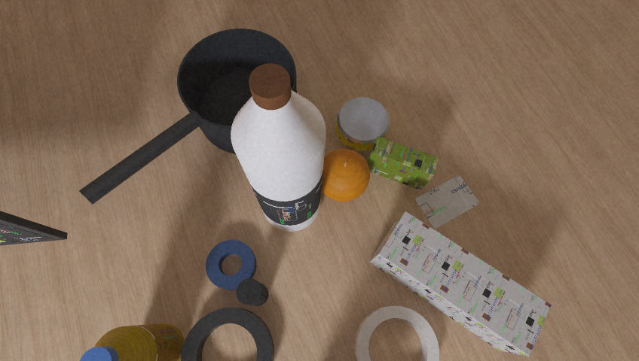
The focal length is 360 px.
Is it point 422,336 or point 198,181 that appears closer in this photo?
point 422,336

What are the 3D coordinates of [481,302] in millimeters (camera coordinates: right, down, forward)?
(196, 148, 437)

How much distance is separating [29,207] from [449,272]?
1.996 ft

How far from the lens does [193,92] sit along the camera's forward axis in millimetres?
570

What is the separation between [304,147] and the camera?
30.9 centimetres

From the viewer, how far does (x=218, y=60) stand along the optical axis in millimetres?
589

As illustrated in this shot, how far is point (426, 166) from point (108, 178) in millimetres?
411

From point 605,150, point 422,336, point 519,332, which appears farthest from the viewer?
point 605,150

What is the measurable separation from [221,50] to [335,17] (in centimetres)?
23.6

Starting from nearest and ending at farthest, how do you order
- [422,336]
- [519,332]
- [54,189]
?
1. [519,332]
2. [422,336]
3. [54,189]

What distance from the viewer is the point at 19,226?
0.36m

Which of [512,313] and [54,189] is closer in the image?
[512,313]

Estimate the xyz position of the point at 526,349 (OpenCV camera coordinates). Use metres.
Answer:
(0.241, 0.197, 0.420)

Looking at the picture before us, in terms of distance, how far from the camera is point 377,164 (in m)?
0.54

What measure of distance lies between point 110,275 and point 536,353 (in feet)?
1.96

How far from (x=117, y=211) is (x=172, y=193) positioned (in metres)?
0.08

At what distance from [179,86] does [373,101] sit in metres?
0.29

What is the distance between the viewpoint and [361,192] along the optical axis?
1.691 feet

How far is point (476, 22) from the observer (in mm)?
683

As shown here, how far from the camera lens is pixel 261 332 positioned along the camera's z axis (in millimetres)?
467

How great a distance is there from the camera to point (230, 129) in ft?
1.62

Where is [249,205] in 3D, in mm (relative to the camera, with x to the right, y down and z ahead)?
(-106, 38, 550)
